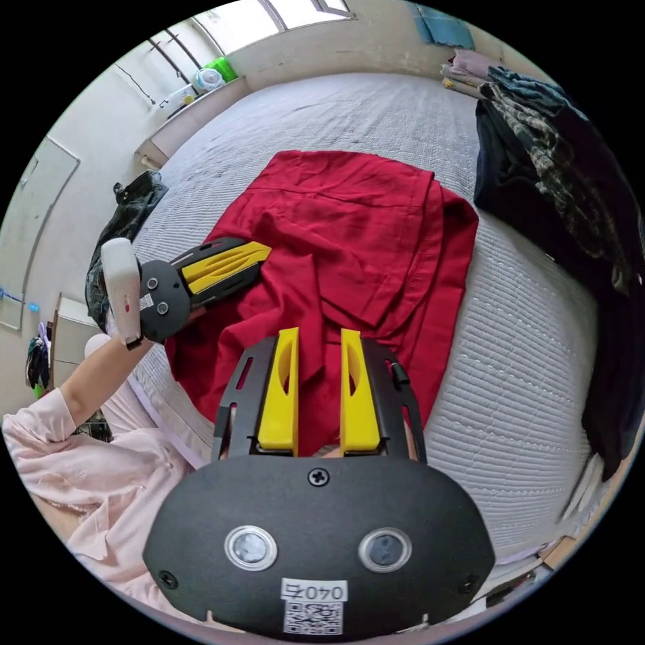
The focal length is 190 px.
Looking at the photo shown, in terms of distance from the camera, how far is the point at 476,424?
144 mm

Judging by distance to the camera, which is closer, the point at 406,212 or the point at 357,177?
the point at 406,212

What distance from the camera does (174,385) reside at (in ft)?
0.829

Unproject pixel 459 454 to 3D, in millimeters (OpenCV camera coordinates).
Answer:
(148, 141, 140)

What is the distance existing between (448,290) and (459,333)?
0.156 ft

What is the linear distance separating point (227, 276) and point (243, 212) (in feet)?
0.502

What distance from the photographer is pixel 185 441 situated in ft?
0.750

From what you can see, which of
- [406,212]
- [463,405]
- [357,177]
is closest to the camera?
[463,405]

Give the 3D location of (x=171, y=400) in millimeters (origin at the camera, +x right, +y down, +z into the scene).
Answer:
(-261, 131, 249)

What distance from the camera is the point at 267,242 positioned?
9.35 inches

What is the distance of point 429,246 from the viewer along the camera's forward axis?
0.187m

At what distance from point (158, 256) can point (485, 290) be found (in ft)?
2.113

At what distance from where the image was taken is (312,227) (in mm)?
231

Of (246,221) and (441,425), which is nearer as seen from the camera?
(441,425)

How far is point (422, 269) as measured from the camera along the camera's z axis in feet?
0.613

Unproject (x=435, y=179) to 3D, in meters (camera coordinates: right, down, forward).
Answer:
(0.184, -0.237, 0.226)

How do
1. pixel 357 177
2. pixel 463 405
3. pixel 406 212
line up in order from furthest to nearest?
1. pixel 357 177
2. pixel 406 212
3. pixel 463 405

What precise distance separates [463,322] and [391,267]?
0.102 m

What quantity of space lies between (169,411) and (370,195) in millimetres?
475

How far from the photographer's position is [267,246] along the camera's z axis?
0.233 meters

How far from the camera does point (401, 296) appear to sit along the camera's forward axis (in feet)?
0.612

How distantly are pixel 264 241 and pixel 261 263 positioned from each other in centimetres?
4.1
